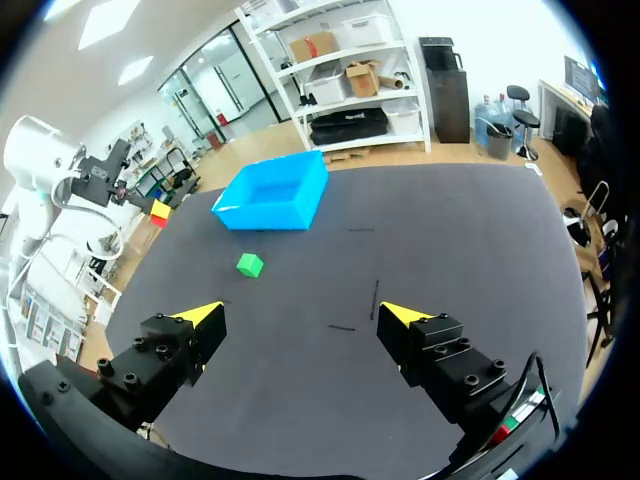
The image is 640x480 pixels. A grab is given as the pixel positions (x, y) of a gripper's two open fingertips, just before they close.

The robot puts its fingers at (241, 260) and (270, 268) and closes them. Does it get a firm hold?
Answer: Yes

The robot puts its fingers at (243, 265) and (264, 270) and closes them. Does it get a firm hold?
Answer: Yes

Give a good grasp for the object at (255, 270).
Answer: [[245, 281], [259, 255]]

